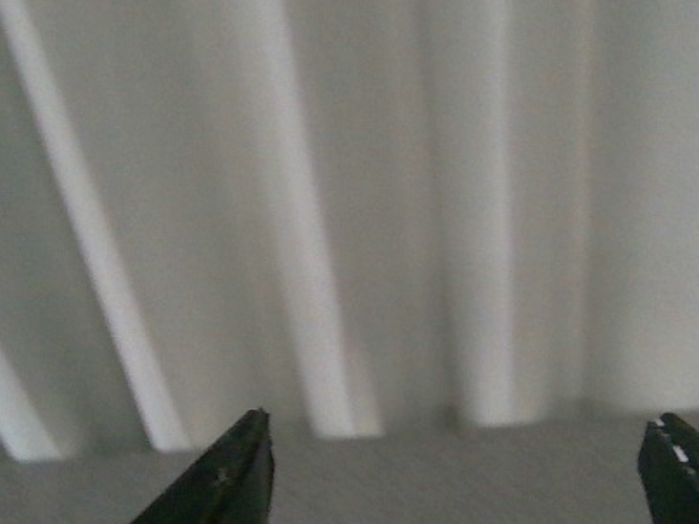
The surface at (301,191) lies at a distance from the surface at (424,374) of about 23.4 centimeters.
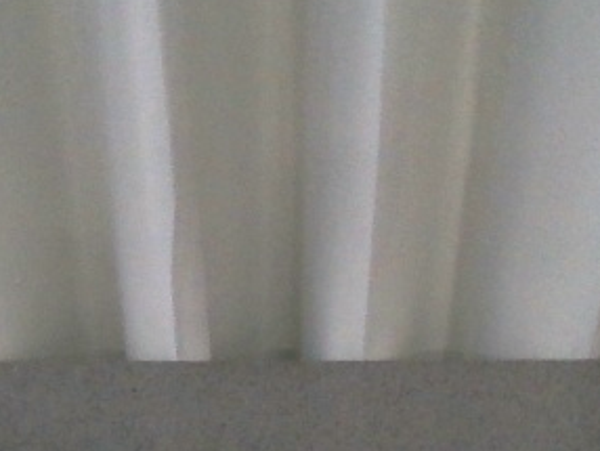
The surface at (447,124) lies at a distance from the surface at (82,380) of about 32.5 centimeters.
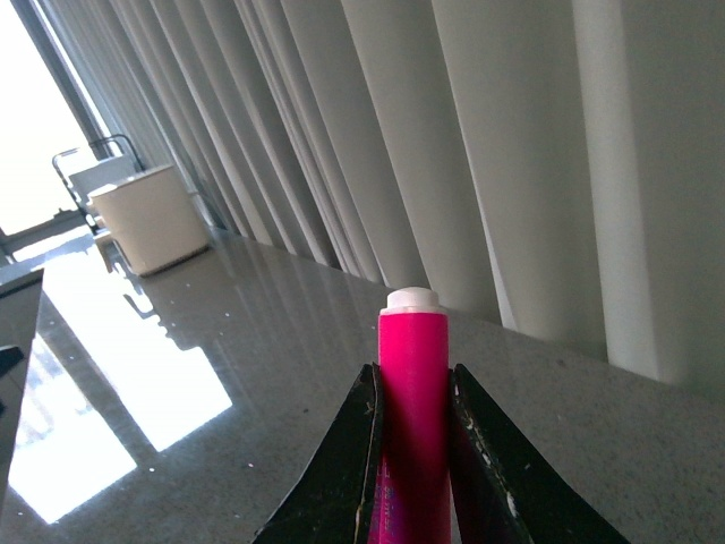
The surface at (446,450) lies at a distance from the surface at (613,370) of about 51.7 centimeters.
